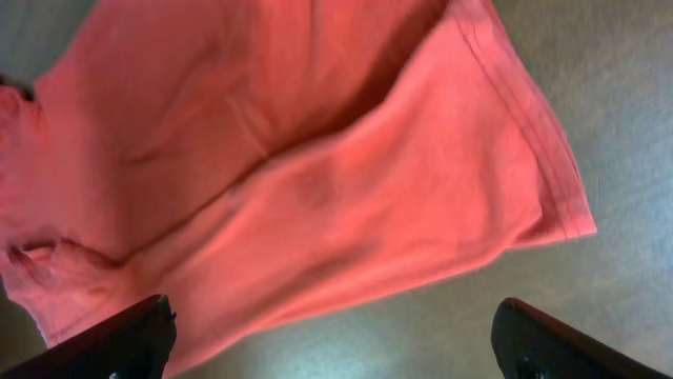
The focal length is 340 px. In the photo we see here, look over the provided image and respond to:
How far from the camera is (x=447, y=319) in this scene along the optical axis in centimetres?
24.8

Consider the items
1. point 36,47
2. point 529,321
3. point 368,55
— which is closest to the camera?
point 529,321

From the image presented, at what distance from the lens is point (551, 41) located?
19.1 cm

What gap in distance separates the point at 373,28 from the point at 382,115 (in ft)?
0.188

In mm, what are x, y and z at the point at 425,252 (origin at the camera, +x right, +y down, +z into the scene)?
(65, 45, 243)

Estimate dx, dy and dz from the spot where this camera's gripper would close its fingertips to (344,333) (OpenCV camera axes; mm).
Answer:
(9, 87, 191)

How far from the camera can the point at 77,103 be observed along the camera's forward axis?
36.6 centimetres

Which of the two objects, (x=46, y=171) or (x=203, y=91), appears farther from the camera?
(x=46, y=171)

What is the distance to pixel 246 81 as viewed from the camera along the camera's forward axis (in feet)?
0.901

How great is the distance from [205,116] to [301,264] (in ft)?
0.502

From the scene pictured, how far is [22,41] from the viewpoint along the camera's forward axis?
383mm

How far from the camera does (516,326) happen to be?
0.084 meters

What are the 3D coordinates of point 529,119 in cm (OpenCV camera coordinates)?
(11.7, -4.1, 20.2)

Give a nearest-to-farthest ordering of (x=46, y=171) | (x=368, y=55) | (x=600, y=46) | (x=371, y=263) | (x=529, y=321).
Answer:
(x=529, y=321), (x=600, y=46), (x=368, y=55), (x=371, y=263), (x=46, y=171)

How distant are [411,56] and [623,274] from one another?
0.183 metres

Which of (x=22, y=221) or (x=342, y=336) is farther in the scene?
(x=22, y=221)

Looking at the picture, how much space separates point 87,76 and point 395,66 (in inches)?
12.77

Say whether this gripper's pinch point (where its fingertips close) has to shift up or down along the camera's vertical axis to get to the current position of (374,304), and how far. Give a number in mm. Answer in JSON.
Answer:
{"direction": "down", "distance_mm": 57}

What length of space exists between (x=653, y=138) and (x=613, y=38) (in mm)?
58

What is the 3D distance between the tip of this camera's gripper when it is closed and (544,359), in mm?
51

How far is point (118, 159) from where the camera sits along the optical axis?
1.166 ft

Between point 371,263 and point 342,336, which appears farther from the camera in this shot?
point 342,336

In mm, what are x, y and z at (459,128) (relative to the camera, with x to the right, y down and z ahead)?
(80, -38, 216)

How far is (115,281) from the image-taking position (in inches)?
15.35

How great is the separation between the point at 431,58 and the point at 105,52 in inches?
12.44

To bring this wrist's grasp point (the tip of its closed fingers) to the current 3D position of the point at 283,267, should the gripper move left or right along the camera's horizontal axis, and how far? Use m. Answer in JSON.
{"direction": "left", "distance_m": 0.043}

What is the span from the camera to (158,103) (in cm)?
31.7
